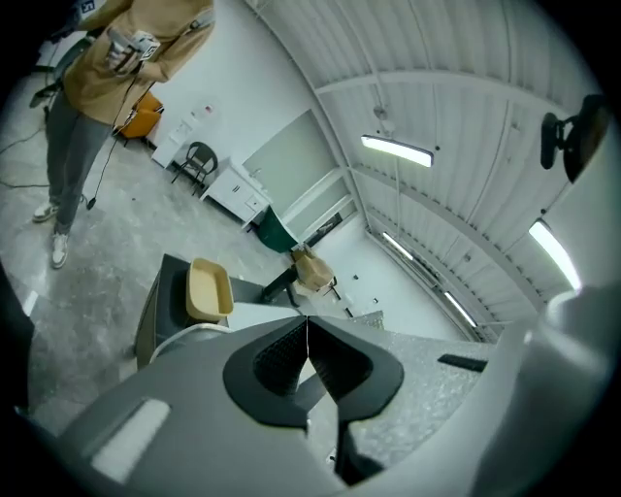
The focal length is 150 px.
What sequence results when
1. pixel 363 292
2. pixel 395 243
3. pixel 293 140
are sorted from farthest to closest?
pixel 363 292, pixel 395 243, pixel 293 140

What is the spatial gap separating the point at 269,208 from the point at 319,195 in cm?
149.3

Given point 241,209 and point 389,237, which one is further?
point 389,237

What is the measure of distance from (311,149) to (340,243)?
11.422ft

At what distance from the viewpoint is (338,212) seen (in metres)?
4.436

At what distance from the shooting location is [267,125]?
214.2 cm

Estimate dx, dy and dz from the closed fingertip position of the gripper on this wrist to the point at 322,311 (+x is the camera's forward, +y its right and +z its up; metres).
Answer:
(3.141, 0.325, -1.519)

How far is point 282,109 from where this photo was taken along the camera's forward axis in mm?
2039

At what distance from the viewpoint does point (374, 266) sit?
473.1 centimetres

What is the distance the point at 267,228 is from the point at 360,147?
8.653ft

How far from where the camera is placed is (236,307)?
413 millimetres

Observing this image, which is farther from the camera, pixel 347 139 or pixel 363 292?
pixel 363 292

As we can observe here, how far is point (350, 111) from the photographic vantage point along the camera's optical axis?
1994 mm

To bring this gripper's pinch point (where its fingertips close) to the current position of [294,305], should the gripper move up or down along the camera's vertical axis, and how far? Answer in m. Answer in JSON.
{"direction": "down", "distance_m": 0.161}

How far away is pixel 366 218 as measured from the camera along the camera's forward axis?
4.915 meters

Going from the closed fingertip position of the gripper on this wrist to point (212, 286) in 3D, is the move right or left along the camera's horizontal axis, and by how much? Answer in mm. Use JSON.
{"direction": "left", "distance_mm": 287}

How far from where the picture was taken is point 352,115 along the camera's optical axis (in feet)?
6.751

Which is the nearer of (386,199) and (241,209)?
(241,209)

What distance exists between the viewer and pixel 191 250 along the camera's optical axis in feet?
4.206

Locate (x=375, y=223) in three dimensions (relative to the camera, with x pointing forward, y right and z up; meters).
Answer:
(4.572, 2.201, 0.682)

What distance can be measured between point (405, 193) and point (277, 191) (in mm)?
2642

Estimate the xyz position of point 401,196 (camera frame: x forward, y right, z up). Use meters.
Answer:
(2.467, 1.781, 0.919)

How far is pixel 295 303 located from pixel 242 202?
241.6 centimetres

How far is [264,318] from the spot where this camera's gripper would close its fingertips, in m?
0.463

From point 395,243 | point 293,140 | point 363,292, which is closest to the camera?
point 293,140

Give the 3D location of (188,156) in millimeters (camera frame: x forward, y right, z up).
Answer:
(1735, -1908, 1399)

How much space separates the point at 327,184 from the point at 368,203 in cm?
158.0
